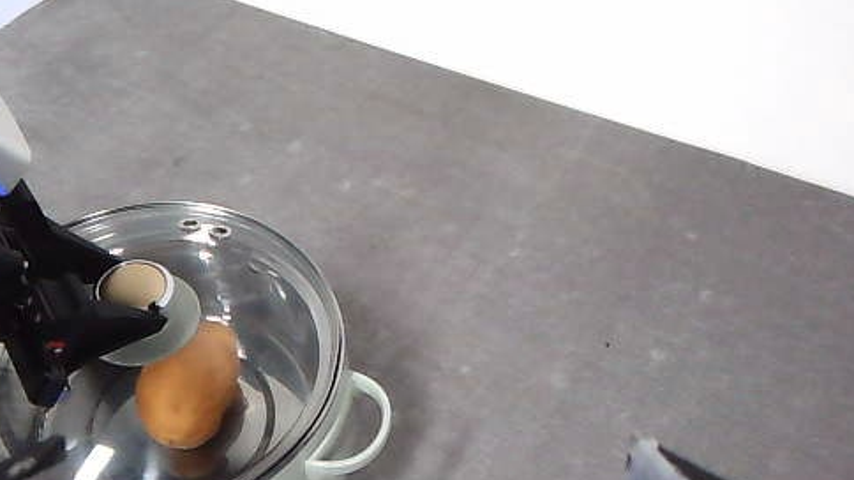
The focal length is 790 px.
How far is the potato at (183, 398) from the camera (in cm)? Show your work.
Physical span ~ 7.7 cm
Edge pixels: (145, 428), (237, 357)
Apparent span = sqrt((237 - 145)**2 + (428 - 357)**2) = 116 px
Distance = focal length * physical span / apparent span = 790 * 7.7 / 116 = 52.4 cm
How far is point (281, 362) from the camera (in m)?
0.578
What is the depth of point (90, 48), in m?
0.955
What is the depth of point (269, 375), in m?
0.586
